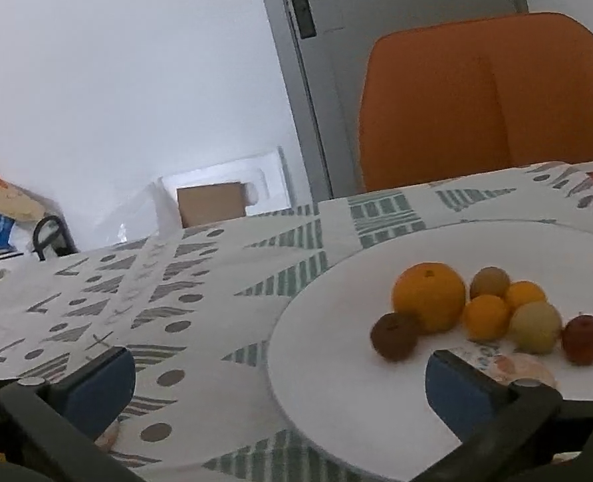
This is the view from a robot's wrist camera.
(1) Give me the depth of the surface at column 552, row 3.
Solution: 128.5cm
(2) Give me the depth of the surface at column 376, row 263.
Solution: 31.1cm
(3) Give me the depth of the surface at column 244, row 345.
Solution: 31.5cm
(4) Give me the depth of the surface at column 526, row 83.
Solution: 70.8cm
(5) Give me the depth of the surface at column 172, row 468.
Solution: 22.9cm
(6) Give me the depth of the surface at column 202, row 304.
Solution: 37.8cm
